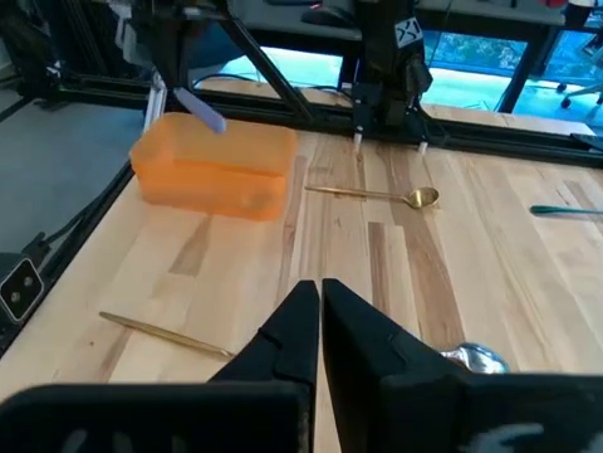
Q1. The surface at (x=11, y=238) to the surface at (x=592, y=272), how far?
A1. 1.813 meters

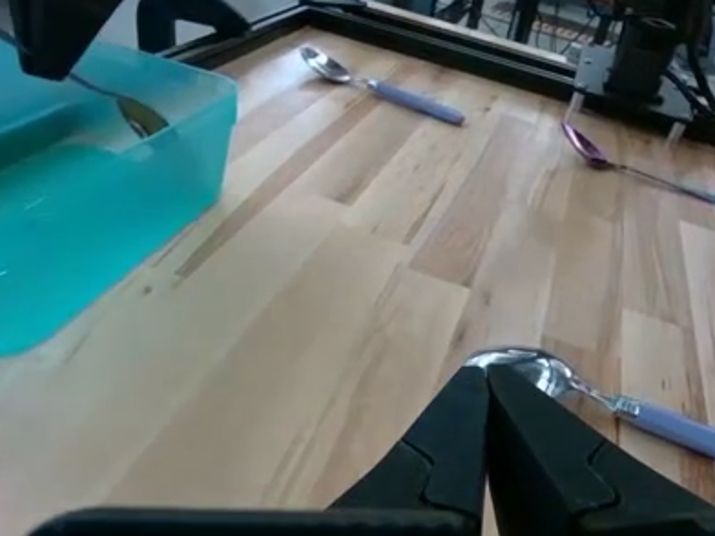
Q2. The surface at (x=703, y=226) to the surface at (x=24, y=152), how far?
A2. 0.464 meters

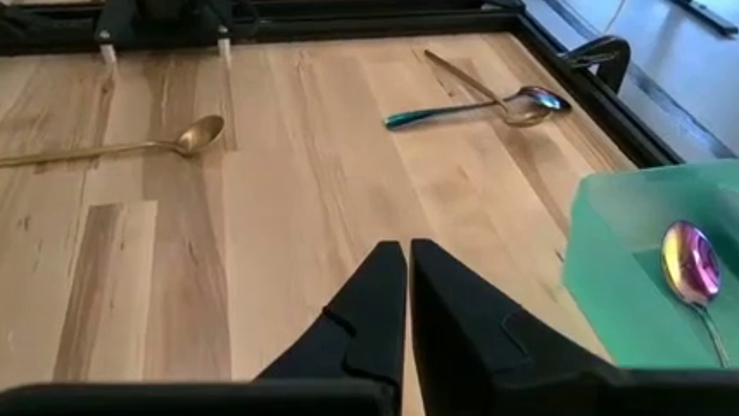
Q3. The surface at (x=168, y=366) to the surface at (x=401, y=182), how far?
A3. 0.203 meters

